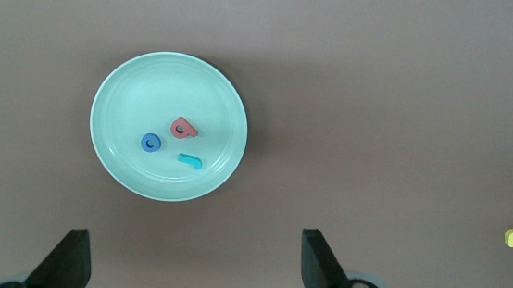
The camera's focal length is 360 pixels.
fingertip aim correction toward the green plate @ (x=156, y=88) = 0.072 m to the left, then 0.052 m up.
TCP to the green plate along tool axis = 0.304 m.
